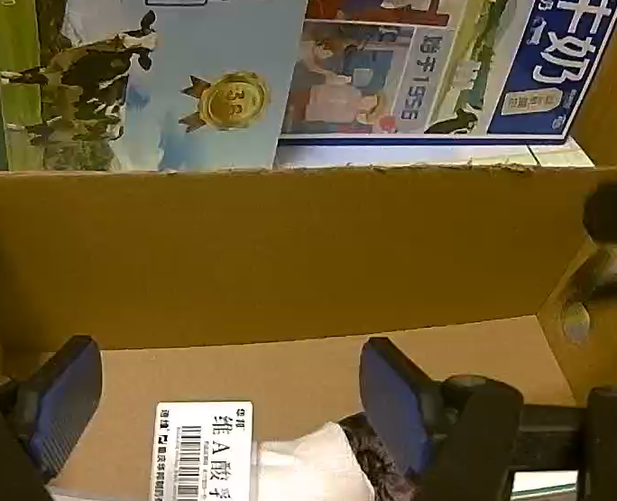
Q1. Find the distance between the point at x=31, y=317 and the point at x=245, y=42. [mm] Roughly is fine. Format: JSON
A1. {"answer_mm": 195}

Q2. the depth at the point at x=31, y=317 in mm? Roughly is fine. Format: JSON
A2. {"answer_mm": 310}

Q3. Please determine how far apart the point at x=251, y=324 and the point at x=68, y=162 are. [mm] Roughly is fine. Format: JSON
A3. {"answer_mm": 155}

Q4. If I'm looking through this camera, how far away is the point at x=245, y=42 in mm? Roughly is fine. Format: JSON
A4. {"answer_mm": 376}

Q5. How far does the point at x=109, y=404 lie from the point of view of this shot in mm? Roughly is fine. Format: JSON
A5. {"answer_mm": 327}

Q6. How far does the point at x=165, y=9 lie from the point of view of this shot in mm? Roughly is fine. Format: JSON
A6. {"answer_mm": 339}

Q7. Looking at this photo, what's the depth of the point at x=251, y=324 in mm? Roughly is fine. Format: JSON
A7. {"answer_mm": 355}

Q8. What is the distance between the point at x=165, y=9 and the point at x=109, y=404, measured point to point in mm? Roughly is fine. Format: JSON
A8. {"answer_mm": 211}

